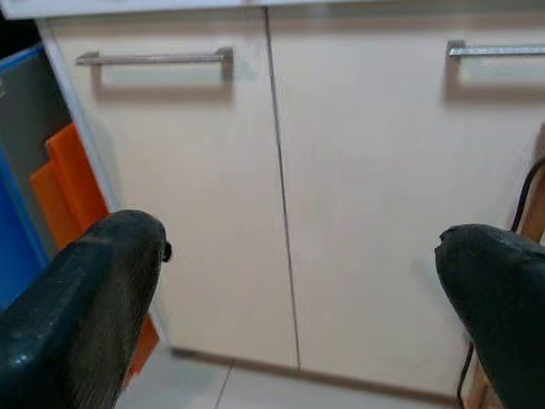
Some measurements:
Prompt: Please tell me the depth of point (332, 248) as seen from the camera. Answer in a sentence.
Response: The estimated depth of point (332, 248) from the camera is 67.4 cm.

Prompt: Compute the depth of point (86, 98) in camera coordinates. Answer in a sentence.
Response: The estimated depth of point (86, 98) from the camera is 62.2 cm.

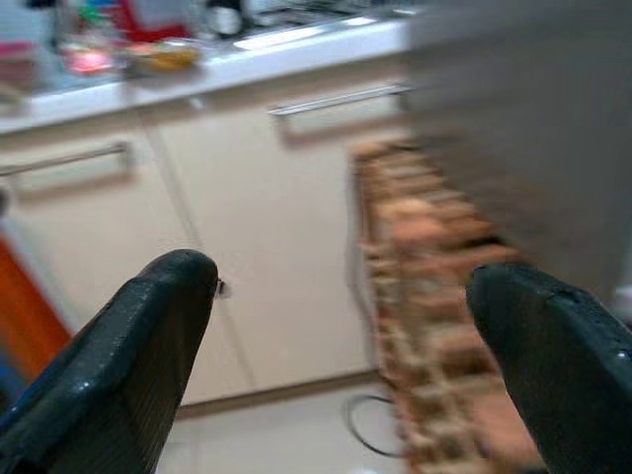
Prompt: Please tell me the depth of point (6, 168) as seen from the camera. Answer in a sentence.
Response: The estimated depth of point (6, 168) from the camera is 63.2 cm.

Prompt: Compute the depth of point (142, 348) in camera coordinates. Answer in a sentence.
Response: The estimated depth of point (142, 348) from the camera is 6.3 cm.

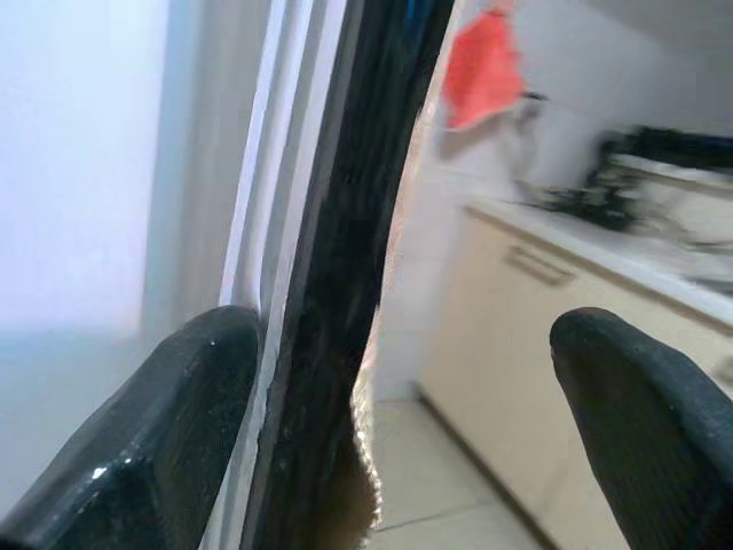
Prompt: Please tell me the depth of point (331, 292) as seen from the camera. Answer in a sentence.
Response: The estimated depth of point (331, 292) from the camera is 9.1 cm.

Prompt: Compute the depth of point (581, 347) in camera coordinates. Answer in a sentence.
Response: The estimated depth of point (581, 347) from the camera is 9.2 cm.

